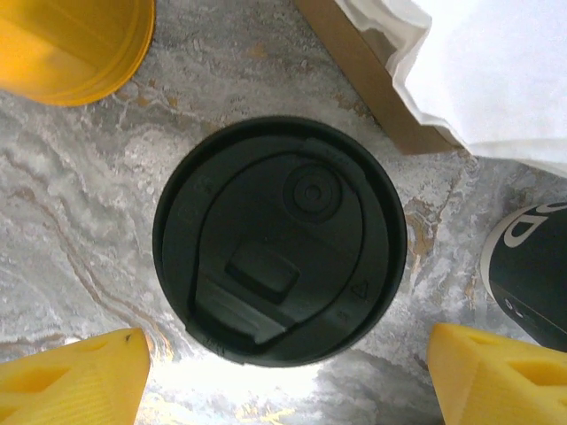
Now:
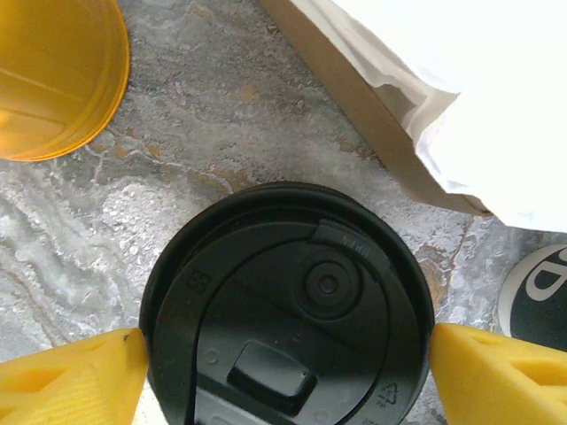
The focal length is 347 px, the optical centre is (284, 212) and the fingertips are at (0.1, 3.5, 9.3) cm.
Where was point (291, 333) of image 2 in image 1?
[279, 233]
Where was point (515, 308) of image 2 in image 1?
[493, 257]
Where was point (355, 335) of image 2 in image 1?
[334, 240]
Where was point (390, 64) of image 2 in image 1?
[374, 8]
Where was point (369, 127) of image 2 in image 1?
[364, 83]
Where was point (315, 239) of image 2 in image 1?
[303, 151]
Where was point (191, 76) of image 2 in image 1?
[208, 35]
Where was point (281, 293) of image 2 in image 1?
[272, 201]
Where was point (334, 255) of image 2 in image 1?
[319, 169]
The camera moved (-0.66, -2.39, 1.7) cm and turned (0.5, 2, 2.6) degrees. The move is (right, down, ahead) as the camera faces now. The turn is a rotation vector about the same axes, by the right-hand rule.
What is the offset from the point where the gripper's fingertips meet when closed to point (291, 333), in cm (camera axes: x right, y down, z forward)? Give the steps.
Same point in image 1: (279, 233)
Lens distortion: small
Without the rotation = (279, 233) rotated by (-0.5, -2, -2.6) degrees = (268, 237)
Shift in y = 237 - 333 = -96 px
Pixels from centre = 237 - 212 = 25 px
Depth = (focal length × move down - pixels from centre × move ahead) / shift = (347 × (-2.39) - 25 × 1.7) / (-96) = (-829.33 - 42.5) / (-96) = -871.83 / (-96) = 9.1 cm
Right of the camera = (x - centre x) × depth / focal length = (291 - 284) × 9.1 / 347 = 0.2 cm
Down from the camera = (y - centre y) × depth / focal length = (333 - 212) × 9.1 / 347 = 3.2 cm
Offset = (right, down, depth) - fingertips = (0.2, 3.2, 9.1) - (0.1, 3.5, 9.3) = (0.1, -0.3, -0.2) cm
Is that point where the fingertips would close? yes
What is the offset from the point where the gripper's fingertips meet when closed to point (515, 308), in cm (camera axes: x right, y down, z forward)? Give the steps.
Same point in image 1: (493, 257)
Lens distortion: small
Without the rotation = (493, 257) rotated by (-0.5, -2, -2.6) degrees = (479, 250)
Shift in y = 250 - 308 = -58 px
Pixels from centre = 250 - 212 = 38 px
Depth = (focal length × move down - pixels from centre × move ahead) / shift = (347 × (-2.39) - 38 × 1.7) / (-58) = (-829.33 - 64.6) / (-58) = -893.93 / (-58) = 15.4 cm
Right of the camera ≈ 10.4 cm
Down from the camera ≈ 4.3 cm
Offset = (right, down, depth) - fingertips = (10.4, 4.3, 15.4) - (0.1, 3.5, 9.3) = (10.3, 0.8, 6.1) cm
Is that point where the fingertips would close? no
